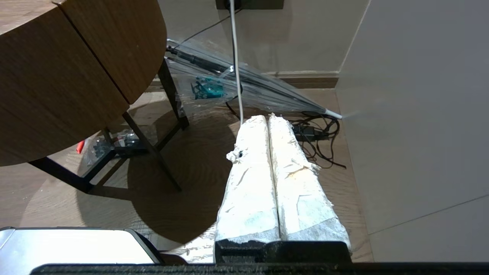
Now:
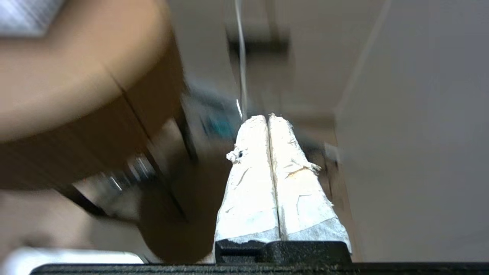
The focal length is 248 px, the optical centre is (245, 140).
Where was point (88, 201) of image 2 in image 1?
[68, 171]
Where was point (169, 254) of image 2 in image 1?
[164, 227]
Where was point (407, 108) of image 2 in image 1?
[424, 57]
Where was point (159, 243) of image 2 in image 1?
[151, 213]
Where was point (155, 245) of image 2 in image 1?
[147, 216]
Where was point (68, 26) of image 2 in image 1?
out of view
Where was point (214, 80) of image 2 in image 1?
[203, 37]
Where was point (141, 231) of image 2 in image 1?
[132, 202]
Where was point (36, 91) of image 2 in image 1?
out of view
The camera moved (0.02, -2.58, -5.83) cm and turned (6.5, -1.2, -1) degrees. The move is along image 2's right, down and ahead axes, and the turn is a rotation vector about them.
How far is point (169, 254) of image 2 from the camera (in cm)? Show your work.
Match in image 1: (164, 227)
Lens distortion: small
With the camera's turn undone = (164, 227) rotated by (-6.5, 1.2, 1) degrees = (164, 258)
Parallax in x = 164 − 169 = -5 px, too small to triangulate
Depth by eye ≈ 73.6 cm
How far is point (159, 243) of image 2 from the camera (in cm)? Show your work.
Match in image 1: (151, 213)
Lens distortion: small
With the camera's turn undone = (151, 213) rotated by (-6.5, 1.2, 1) degrees = (152, 242)
Parallax in x = 152 − 159 = -7 px, too small to triangulate
Depth by eye ≈ 75.4 cm
